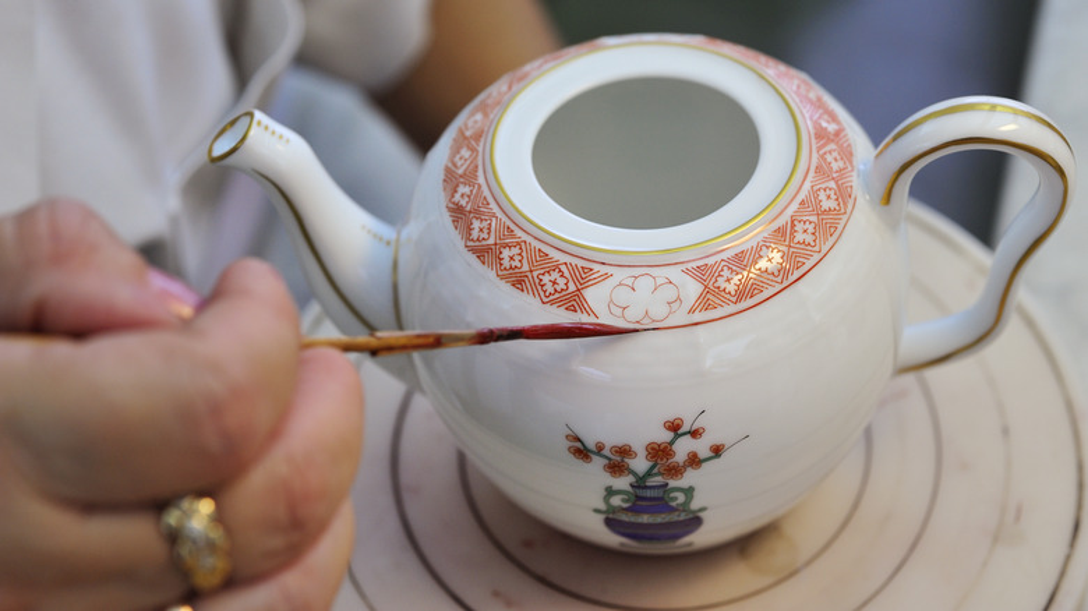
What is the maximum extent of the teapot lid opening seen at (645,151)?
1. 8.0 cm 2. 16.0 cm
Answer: 1.
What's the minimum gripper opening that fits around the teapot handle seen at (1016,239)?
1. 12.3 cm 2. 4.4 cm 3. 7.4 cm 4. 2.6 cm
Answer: 2.
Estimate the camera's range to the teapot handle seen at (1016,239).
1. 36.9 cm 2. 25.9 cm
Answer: 1.
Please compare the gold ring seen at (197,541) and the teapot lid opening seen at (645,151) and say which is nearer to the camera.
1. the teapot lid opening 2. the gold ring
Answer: 2.
